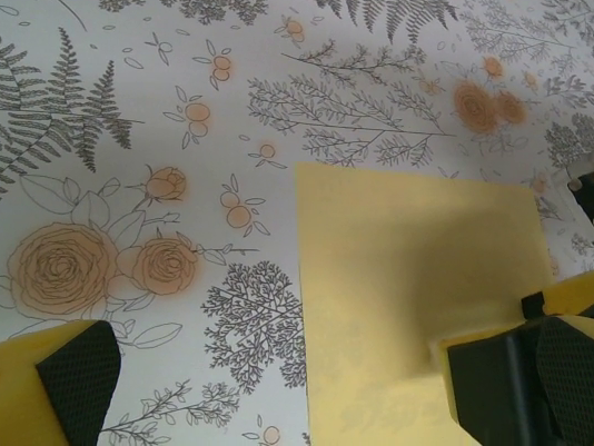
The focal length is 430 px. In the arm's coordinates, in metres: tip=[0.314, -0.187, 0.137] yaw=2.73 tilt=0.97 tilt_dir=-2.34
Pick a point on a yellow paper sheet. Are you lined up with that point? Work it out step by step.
Yellow paper sheet: pixel (415, 259)
Spot straight below the gripper: (204, 359)
Gap right in the image ≈ 0.121 m
Gap up in the image ≈ 0.056 m
Image right, in the arm's axes = (cos(yaw), sin(yaw)) = (cos(2.73), sin(2.73)) = (-0.916, 0.400)
Image up, in the arm's axes = (-sin(yaw), cos(yaw)) = (-0.400, -0.916)
Move = gap right * image right + gap up * image up = 0.121 * (-0.916, 0.400) + 0.056 * (-0.400, -0.916) = (-0.133, -0.003) m
New position = tip + move = (0.314, -0.187) + (-0.133, -0.003) = (0.181, -0.190) m
Distance to move = sqrt((-0.133)^2 + (-0.003)^2) = 0.133 m
Lined up (within 0.02 m)? 0.133 >= 0.02, so no
